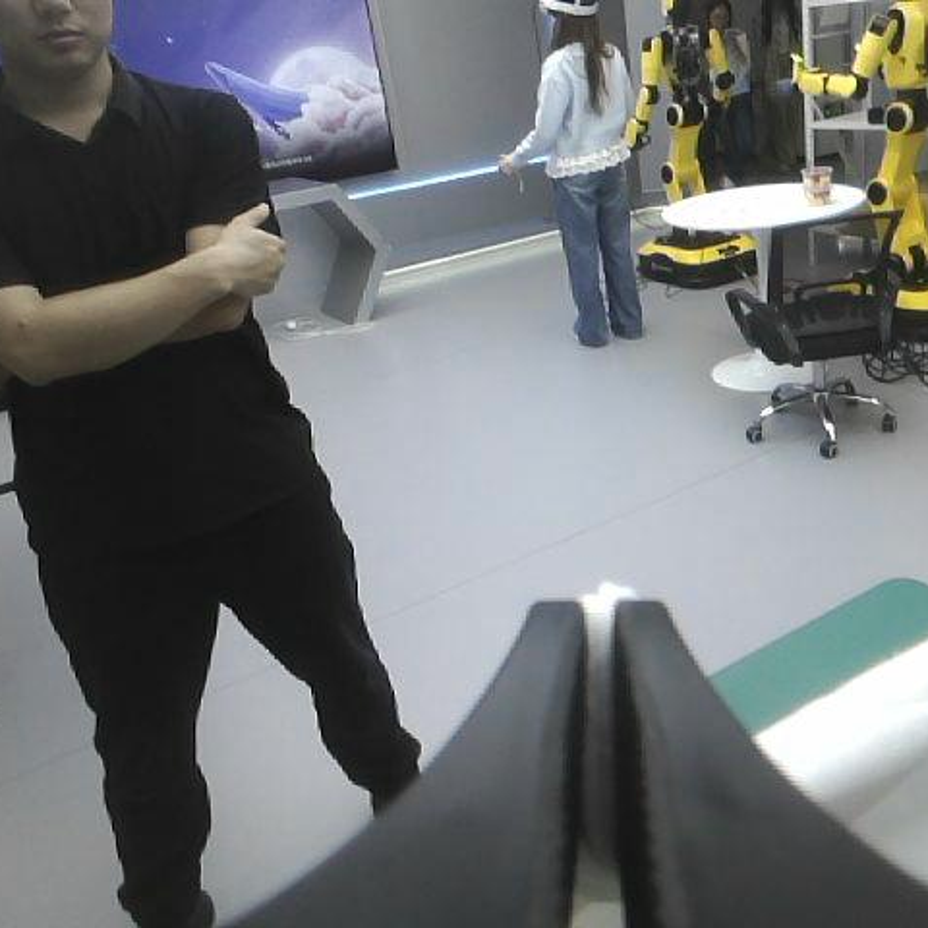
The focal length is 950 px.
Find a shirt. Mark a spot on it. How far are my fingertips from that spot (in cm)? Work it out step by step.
Where the fingertips would meet: at (609, 667), depth ~ 12.0 cm
Shirt: at (586, 144), depth ~ 381.3 cm
Forward = object depth - fingertip depth = 381.3 - 12.0 = 369.3 cm
Right of the fingertips ~ -4.3 cm
Down from the fingertips ~ -111.8 cm
Total distance = sqrt(forward**2 + right**2 + down**2) = sqrt(369.3**2 + (-4.3)**2 + (-111.8)**2) = 385.9 cm
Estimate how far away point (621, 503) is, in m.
2.925
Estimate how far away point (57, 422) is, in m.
1.169
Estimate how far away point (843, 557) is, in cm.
251.7
